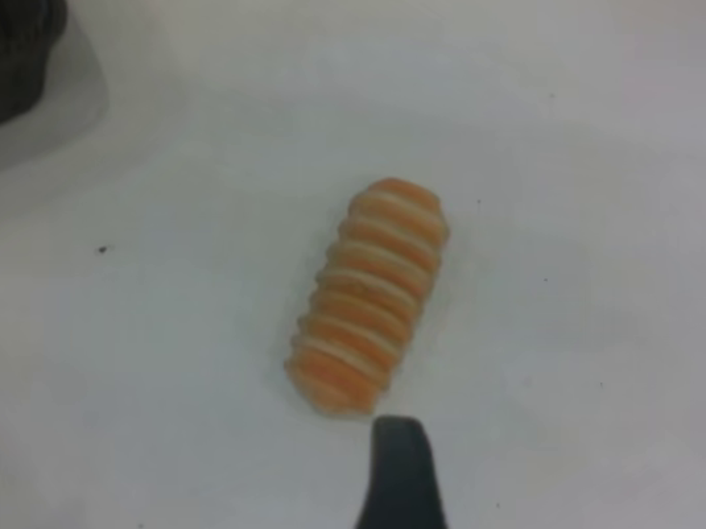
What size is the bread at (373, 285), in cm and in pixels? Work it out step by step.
Real span ≈ 14.7 cm
Endpoints: (320, 410), (416, 185)
Span in the image = sqrt((416 - 320)^2 + (410 - 185)^2) = 245 px
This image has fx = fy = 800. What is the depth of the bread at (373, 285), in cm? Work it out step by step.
Distance = focal length * real span / span in the image = 800 * 14.7 / 245 = 48.0 cm
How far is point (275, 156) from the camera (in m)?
0.529
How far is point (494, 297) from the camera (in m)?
0.480
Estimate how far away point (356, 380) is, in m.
0.425
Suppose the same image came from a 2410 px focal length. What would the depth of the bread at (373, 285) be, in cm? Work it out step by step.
Distance = focal length * real span / span in the image = 2410 * 14.7 / 245 = 144.6 cm
